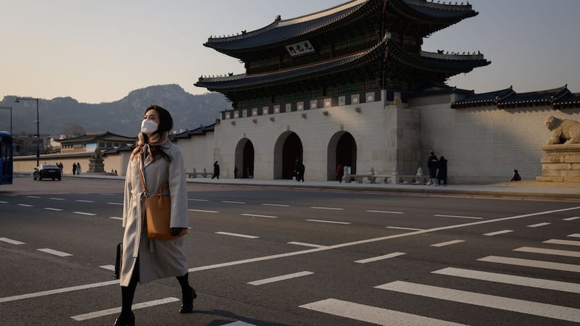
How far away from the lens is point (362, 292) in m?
5.20

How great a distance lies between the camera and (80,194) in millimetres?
22531

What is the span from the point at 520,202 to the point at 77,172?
2399 inches

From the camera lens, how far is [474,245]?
8188mm

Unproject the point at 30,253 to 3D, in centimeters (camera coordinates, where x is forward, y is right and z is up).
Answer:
(755, -399, -140)

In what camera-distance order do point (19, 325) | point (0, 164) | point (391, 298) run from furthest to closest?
point (0, 164), point (391, 298), point (19, 325)

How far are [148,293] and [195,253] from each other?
232cm

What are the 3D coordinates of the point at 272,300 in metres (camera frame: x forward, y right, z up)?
(4.91, -0.18, -1.37)

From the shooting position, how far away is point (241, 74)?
47.0 m

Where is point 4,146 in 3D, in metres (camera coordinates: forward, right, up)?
(24.44, -14.18, 0.81)

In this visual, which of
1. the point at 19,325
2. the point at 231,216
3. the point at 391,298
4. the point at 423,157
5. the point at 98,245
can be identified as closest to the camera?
the point at 19,325

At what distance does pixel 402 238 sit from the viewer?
8.90 m

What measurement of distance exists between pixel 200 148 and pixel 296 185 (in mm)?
23512

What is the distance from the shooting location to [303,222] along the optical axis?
1137 cm

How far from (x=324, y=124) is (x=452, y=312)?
32388 millimetres

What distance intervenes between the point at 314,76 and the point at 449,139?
1114cm

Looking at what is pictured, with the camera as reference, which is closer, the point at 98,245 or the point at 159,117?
the point at 159,117

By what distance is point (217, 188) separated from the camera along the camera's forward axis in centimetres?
2845

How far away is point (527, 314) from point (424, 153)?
29.3 meters

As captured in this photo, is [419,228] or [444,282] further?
[419,228]

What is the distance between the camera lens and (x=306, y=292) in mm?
5207

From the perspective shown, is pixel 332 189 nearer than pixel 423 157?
Yes

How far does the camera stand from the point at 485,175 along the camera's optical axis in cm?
2928
